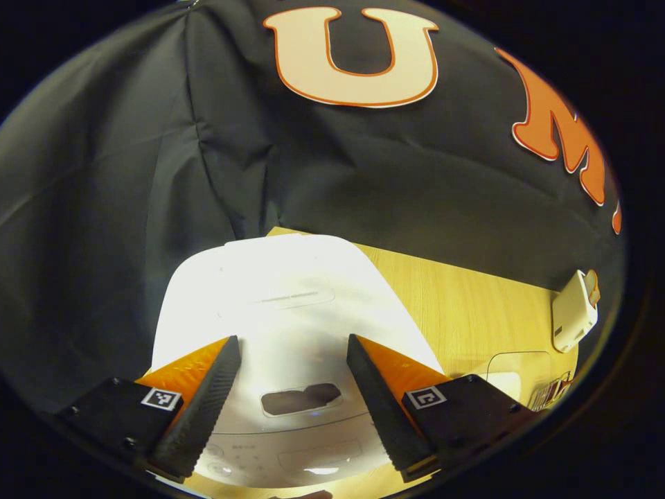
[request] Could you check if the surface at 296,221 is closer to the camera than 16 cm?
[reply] No
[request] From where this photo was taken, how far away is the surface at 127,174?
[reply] 23.3 cm
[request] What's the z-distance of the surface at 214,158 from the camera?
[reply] 28.5 cm
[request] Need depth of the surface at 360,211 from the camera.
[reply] 23.1 cm
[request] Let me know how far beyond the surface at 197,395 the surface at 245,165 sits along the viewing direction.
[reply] 21.7 cm
